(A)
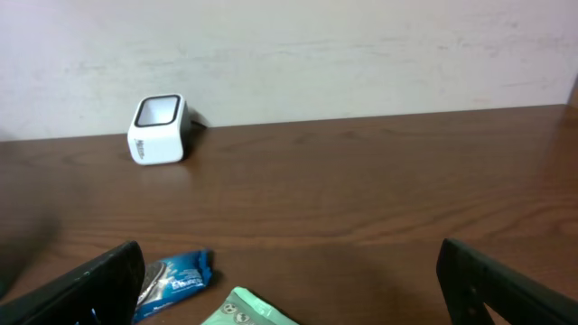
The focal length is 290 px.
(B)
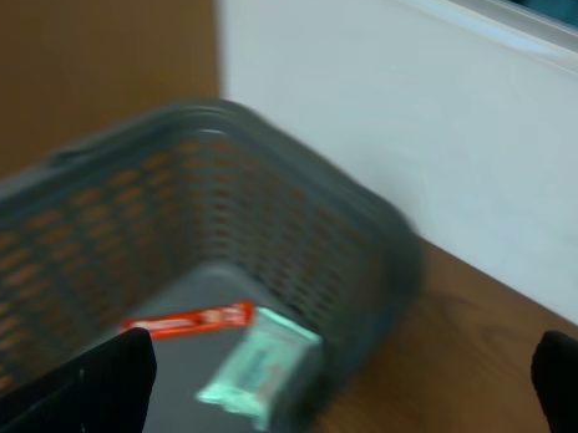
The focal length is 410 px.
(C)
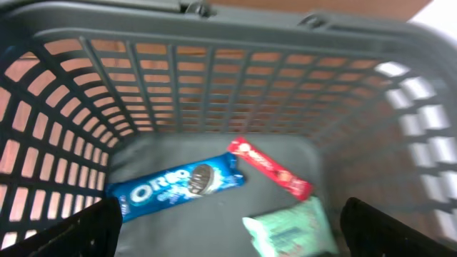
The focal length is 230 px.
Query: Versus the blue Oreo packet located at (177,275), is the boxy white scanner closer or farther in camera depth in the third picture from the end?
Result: farther
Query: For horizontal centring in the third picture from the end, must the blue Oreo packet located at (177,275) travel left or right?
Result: right
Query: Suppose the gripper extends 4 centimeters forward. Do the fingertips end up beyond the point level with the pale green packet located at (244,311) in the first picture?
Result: no
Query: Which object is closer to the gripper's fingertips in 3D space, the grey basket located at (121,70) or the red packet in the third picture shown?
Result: grey basket
